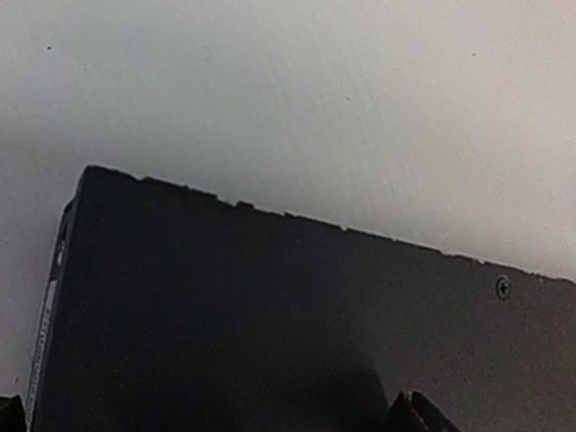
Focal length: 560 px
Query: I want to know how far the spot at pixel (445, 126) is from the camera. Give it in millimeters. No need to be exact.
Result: 196mm
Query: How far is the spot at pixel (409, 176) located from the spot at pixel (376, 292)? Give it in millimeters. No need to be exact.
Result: 77mm
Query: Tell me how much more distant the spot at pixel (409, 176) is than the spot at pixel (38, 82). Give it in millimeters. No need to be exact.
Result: 59mm
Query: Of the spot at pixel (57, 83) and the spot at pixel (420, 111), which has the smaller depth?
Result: the spot at pixel (57, 83)
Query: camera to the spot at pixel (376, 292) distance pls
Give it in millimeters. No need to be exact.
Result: 115mm
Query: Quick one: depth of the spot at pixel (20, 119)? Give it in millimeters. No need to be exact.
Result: 121mm
